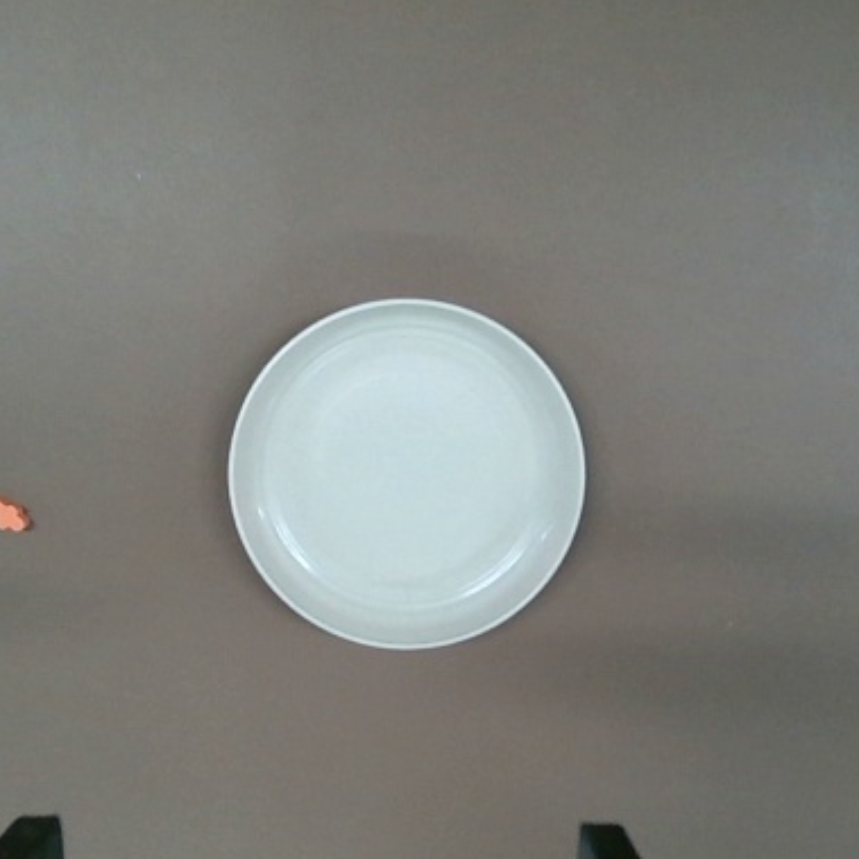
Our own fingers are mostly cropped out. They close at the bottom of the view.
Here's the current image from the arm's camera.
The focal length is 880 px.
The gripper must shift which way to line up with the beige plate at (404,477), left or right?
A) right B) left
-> A
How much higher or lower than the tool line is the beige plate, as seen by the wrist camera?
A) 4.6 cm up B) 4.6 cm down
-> A
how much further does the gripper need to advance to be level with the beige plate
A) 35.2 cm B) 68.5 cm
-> A
